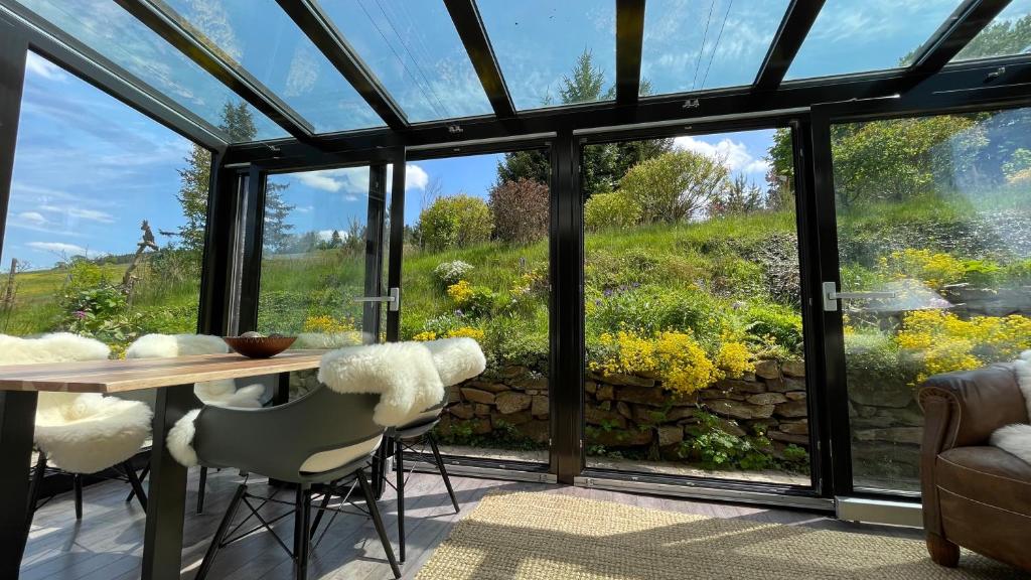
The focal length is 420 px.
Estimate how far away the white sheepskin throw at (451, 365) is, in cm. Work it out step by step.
Endpoints: (441, 338), (460, 383)
Physical span ≈ 19.7 cm
Span in the image = √((460 - 441)² + (383 - 338)²) = 49 px
Depth = focal length · physical span / span in the image = 420 · 19.7 / 49 = 168.9 cm
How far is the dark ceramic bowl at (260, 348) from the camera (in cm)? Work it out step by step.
Endpoints: (224, 341), (296, 340)
Physical span ≈ 29.5 cm
Span in the image = √((296 - 224)² + (341 - 340)²) = 72 px
Depth = focal length · physical span / span in the image = 420 · 29.5 / 72 = 172.1 cm
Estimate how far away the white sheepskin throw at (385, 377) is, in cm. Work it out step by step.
Endpoints: (318, 381), (442, 381)
Physical span ≈ 33.1 cm
Span in the image = 442 - 318 = 124 px
Depth = focal length · physical span / span in the image = 420 · 33.1 / 124 = 112.1 cm
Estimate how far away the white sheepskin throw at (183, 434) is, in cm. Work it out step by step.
Endpoints: (191, 409), (188, 467)
Physical span ≈ 16.7 cm
Span in the image = √((191 - 188)² + (467 - 409)²) = 58 px
Depth = focal length · physical span / span in the image = 420 · 16.7 / 58 = 120.9 cm
